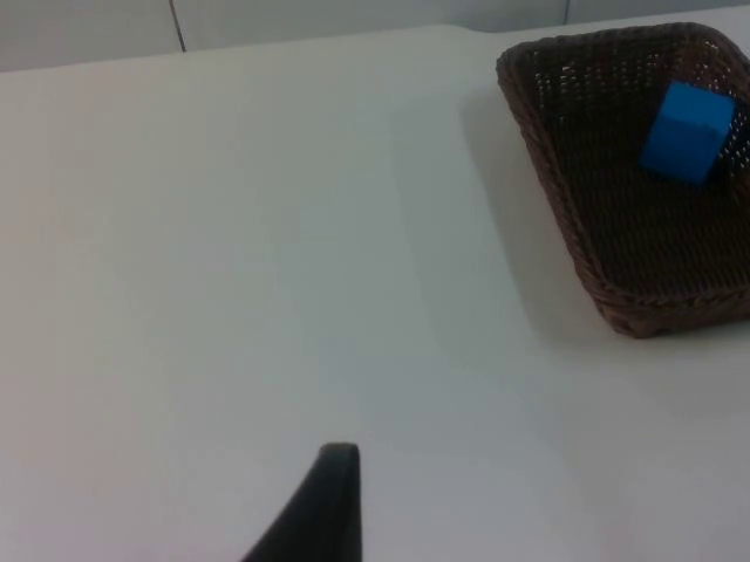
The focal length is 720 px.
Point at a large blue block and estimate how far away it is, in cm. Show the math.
Location: (689, 132)
Edge pixels: (674, 177), (705, 91)
Span in pixels = √((705 - 674)² + (177 - 91)²) = 91 px
Real span ≈ 6.6 cm
Distance = focal length × real span / span in pixels = 720 × 6.6 / 91 = 52.2 cm
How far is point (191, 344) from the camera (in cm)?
49.2
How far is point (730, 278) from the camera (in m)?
0.501
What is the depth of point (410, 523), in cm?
40.6
